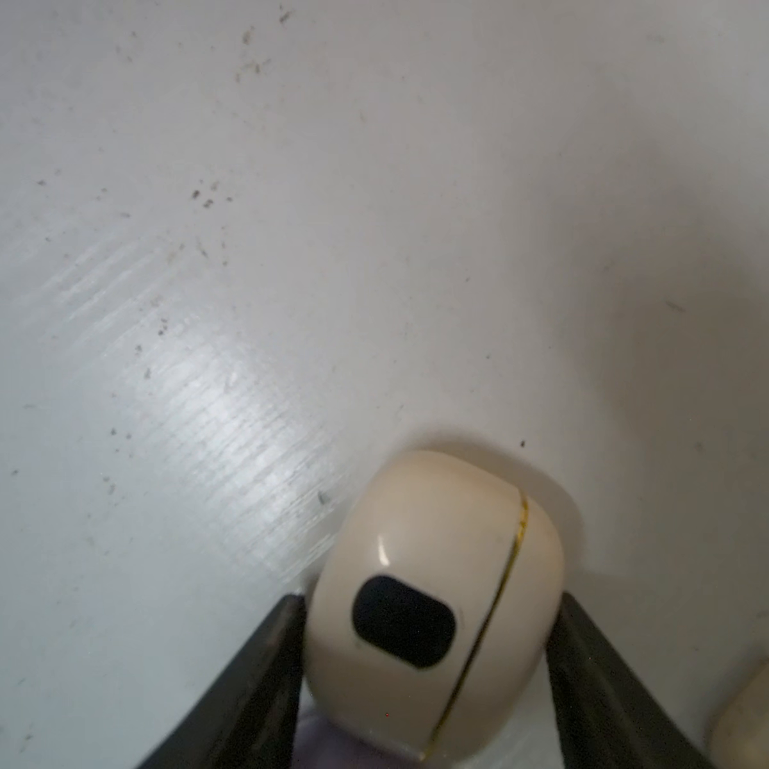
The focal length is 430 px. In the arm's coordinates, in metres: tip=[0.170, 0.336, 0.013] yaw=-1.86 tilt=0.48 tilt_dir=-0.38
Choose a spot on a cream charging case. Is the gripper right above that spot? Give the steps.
Cream charging case: at (434, 600)
Spot straight below the gripper: (421, 619)
Gap right in the picture ≈ 0.002 m
Gap up in the picture ≈ 0.012 m
Picture right, in the arm's axes = (cos(yaw), sin(yaw)) = (cos(-1.86), sin(-1.86)) = (-0.285, -0.958)
Picture up, in the arm's axes = (-sin(yaw), cos(yaw)) = (0.958, -0.285)
Move = gap right × picture right + gap up × picture up = 0.002 × (-0.285, -0.958) + 0.012 × (0.958, -0.285) = (0.011, -0.005) m
Target = tip + move = (0.170, 0.336) + (0.011, -0.005) = (0.181, 0.331) m
Distance to move = √(0.011² + (-0.005)²) = 0.012 m
Lined up (within 0.02 m)? 0.012 < 0.02, so yes
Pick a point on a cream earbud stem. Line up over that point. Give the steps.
Cream earbud stem: at (753, 709)
Spot straight below the gripper: (421, 619)
Gap right in the picture ≈ 0.077 m
Gap up in the picture ≈ -0.023 m
Picture right, in the arm's axes = (cos(yaw), sin(yaw)) = (cos(-1.86), sin(-1.86)) = (-0.285, -0.958)
Picture up, in the arm's axes = (-sin(yaw), cos(yaw)) = (0.958, -0.285)
Move = gap right × picture right + gap up × picture up = 0.077 × (-0.285, -0.958) + (-0.023) × (0.958, -0.285) = (-0.044, -0.067) m
Target = tip + move = (0.170, 0.336) + (-0.044, -0.067) = (0.126, 0.269) m
Distance to move = √((-0.044)² + (-0.067)²) = 0.080 m
Already lined up (within 0.02 m)? 0.080 ≥ 0.02, so no
